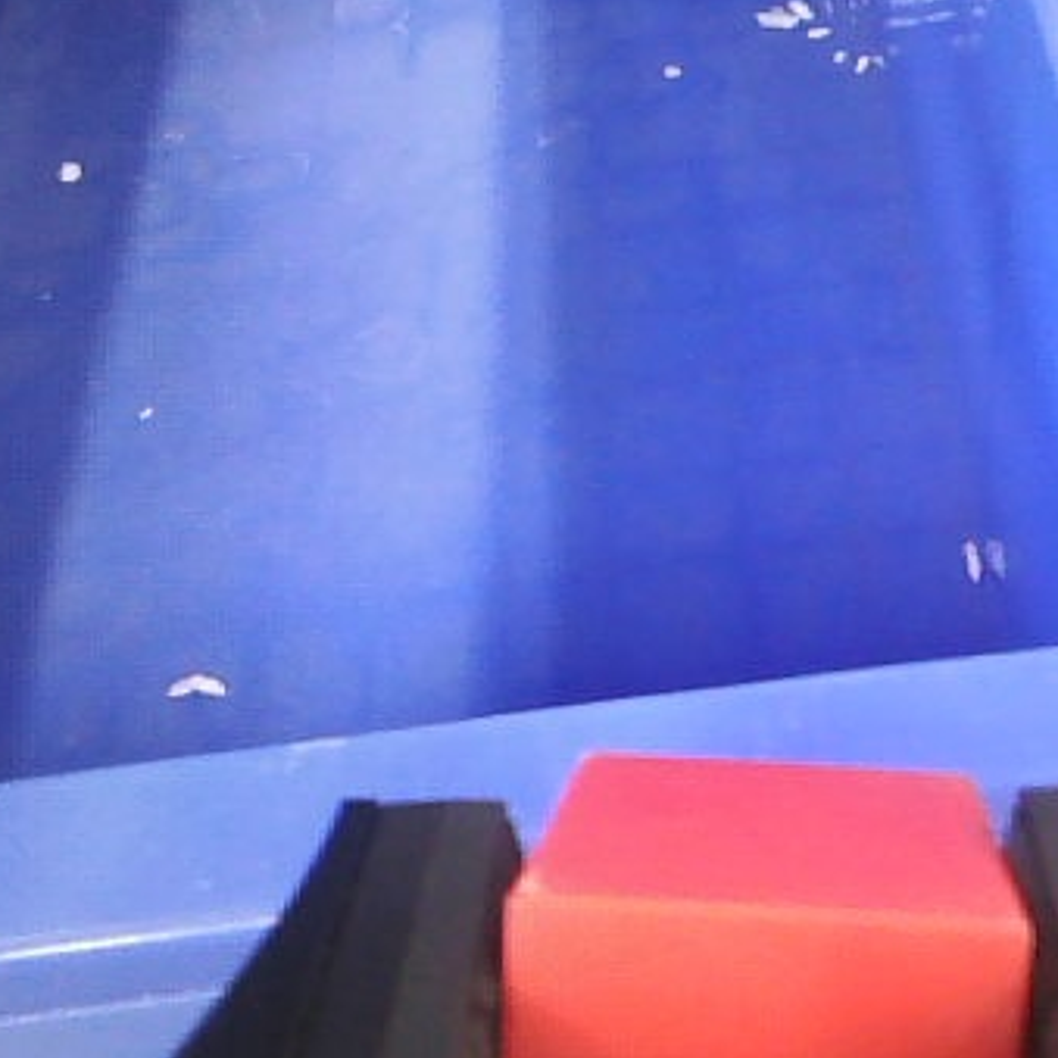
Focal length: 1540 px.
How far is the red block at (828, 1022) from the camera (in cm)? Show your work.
Real span ≈ 3.2 cm
Opposite edges: (509, 1019), (1021, 1024)
Span in the image = √((1021 − 509)² + (1024 − 1019)²) = 512 px
Depth = focal length × real span / span in the image = 1540 × 3.2 / 512 = 9.6 cm
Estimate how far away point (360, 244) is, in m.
0.476
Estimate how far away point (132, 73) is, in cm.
54.0
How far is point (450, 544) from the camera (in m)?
0.403
